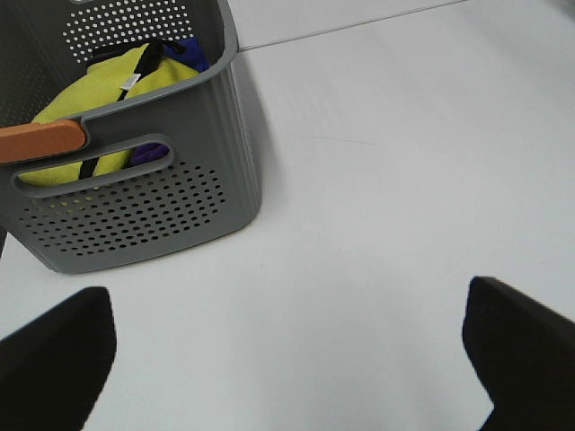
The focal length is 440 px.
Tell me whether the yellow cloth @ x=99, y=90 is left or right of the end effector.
left
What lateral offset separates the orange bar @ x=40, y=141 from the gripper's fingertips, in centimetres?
15.6 to the left
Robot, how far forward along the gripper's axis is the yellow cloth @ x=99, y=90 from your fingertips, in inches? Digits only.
14.7
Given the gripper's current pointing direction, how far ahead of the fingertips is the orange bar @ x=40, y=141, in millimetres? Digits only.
184
